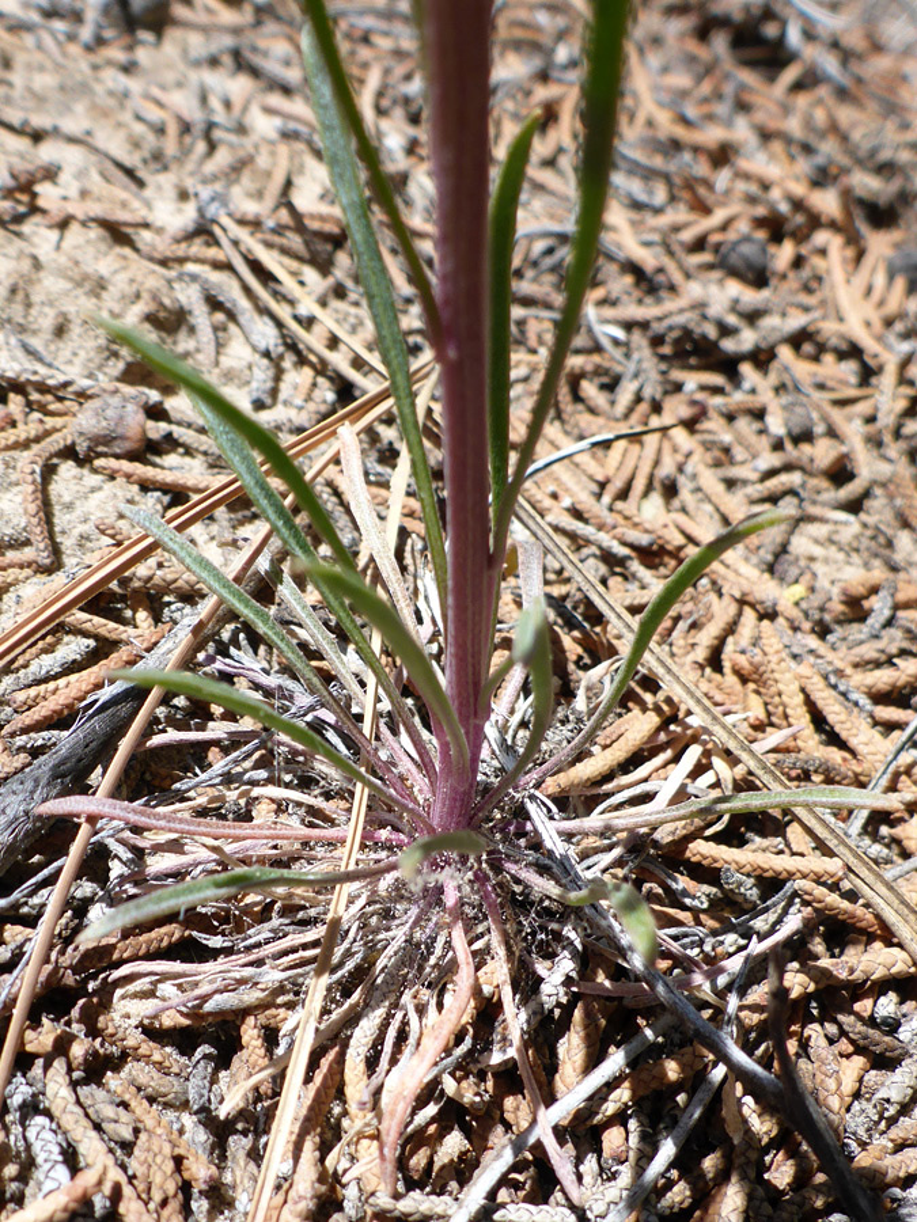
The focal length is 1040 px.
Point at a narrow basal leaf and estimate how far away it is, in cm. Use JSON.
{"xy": [372, 280], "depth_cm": 6.3}
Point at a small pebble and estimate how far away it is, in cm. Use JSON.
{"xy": [110, 427], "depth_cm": 9.3}
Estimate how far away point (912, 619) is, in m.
0.097
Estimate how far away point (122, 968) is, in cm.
7.0
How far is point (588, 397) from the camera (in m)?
0.111
